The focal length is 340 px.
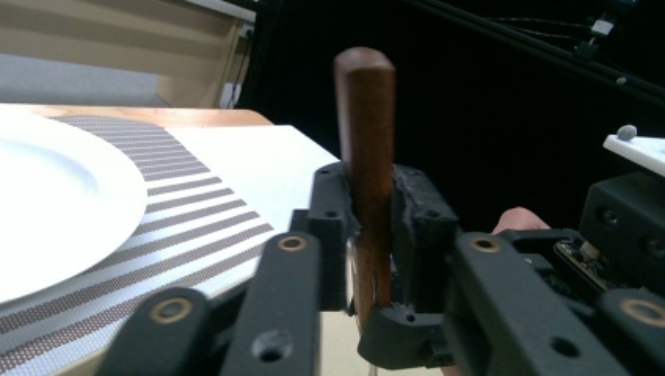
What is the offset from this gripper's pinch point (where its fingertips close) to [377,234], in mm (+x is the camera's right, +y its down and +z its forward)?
(3, 7, -15)

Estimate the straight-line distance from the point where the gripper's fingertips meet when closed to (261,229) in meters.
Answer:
0.260

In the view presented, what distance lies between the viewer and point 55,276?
0.626ft

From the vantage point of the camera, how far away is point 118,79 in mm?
2212

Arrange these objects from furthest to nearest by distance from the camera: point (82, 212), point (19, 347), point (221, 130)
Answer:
point (221, 130)
point (82, 212)
point (19, 347)

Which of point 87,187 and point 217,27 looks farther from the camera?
point 217,27

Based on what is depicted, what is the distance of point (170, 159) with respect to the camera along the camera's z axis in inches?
15.65

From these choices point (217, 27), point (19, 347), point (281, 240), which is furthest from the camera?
point (217, 27)

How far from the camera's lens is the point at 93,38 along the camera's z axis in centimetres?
132.1

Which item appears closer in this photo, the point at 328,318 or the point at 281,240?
the point at 281,240

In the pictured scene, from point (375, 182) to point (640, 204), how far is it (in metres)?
0.117

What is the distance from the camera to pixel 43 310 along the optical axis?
20.5 centimetres

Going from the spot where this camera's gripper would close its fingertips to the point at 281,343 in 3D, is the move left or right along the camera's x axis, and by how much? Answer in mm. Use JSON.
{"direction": "left", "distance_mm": 18}

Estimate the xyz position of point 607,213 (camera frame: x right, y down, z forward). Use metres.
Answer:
(0.118, 0.012, 0.144)

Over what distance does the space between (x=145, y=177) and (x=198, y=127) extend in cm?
16.5

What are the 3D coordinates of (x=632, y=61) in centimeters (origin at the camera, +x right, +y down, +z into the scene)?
(80.9, -33.6, 90.3)

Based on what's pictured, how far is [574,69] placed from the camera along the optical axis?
936mm

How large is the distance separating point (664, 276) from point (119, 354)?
172 millimetres

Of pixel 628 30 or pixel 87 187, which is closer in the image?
pixel 87 187

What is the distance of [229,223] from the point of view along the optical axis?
344 mm

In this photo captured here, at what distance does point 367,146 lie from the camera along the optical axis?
0.297ft

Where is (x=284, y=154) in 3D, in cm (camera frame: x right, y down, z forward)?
(-7.3, -5.2, 53.6)

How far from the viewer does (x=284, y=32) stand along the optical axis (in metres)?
1.459

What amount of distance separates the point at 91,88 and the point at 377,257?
242.9 centimetres

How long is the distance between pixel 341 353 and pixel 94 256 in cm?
18.5

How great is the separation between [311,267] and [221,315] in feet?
0.060

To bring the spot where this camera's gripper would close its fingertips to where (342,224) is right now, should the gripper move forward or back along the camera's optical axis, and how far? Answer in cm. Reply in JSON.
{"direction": "back", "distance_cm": 3.4}
